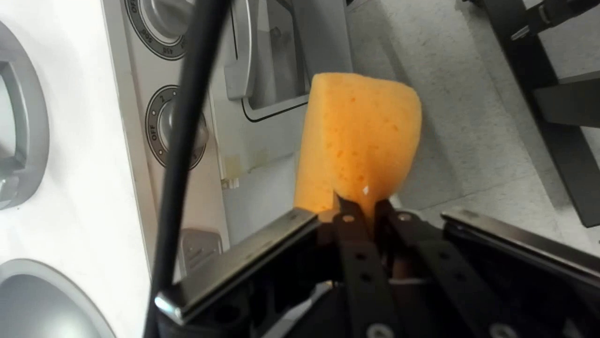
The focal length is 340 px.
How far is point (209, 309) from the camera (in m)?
0.087
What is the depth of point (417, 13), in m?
0.942
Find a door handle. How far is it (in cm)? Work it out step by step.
Pixel: (24, 165)
Opposite edges: (24, 50), (24, 201)
Span in the image = 201 − 50 = 151 px
Actual span ≈ 9.2 cm
Distance = focal length × actual span ÷ span in the image = 340 × 9.2 ÷ 151 = 20.7 cm
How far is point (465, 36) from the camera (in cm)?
91.0
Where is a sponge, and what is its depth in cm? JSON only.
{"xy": [361, 134], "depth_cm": 14.7}
